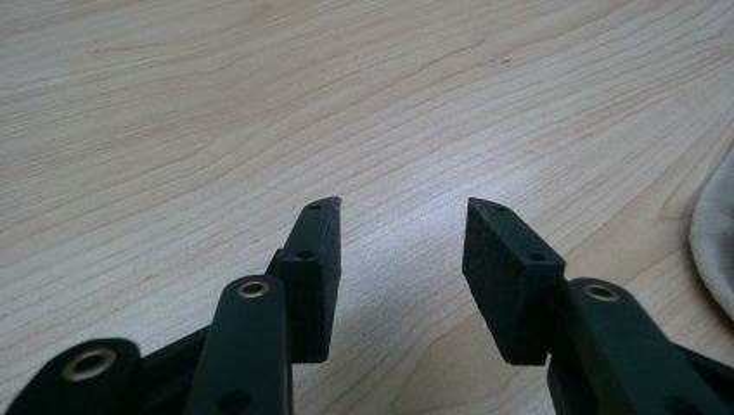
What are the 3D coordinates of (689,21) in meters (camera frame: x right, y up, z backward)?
(0.197, 0.114, -0.228)

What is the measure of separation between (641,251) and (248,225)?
0.489ft

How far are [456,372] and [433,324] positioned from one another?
0.016m

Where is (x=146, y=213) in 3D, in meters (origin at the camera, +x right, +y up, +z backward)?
(-0.086, -0.002, -0.145)

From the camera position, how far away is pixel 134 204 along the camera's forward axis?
14.7 cm

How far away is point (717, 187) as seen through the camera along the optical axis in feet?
0.507

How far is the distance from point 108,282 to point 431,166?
0.424ft

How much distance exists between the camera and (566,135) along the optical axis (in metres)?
0.173

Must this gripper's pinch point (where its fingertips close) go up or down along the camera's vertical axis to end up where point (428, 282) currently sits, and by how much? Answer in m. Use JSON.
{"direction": "down", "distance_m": 0.019}

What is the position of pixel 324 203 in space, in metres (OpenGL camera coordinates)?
(-0.011, 0.001, -0.100)

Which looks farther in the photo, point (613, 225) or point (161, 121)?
point (161, 121)

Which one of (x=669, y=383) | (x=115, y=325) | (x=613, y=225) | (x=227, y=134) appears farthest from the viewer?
(x=227, y=134)

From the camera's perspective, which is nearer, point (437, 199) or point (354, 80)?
point (437, 199)

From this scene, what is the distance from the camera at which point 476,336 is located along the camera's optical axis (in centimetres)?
12.2

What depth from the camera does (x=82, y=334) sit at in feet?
0.392

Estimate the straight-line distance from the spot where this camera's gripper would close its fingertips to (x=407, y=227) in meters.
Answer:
0.032

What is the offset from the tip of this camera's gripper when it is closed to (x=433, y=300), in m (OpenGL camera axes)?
(0.013, -0.024, -0.015)

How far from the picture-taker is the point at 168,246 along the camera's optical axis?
138 mm

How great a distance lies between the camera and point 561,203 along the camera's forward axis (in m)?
0.152

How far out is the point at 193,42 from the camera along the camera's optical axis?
206mm

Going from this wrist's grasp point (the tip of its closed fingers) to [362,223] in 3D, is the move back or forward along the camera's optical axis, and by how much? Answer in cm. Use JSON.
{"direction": "forward", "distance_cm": 3.1}

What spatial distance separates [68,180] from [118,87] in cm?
5.8

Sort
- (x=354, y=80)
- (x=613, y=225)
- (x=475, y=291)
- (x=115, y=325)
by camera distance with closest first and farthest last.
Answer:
1. (x=475, y=291)
2. (x=115, y=325)
3. (x=613, y=225)
4. (x=354, y=80)

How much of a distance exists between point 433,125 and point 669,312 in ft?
0.374

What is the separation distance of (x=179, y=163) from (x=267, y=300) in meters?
0.117

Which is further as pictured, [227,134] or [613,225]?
[227,134]

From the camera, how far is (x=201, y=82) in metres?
0.188
